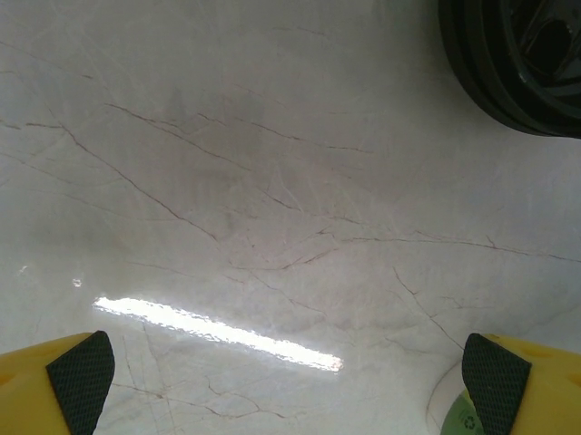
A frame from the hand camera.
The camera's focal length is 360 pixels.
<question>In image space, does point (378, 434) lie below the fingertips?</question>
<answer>Yes.</answer>
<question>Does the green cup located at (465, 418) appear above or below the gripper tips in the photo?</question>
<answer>Below.</answer>
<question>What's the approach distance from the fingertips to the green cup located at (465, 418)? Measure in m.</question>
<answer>0.026m.</answer>
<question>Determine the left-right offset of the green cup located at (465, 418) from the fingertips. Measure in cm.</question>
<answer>Right by 7.3cm.</answer>
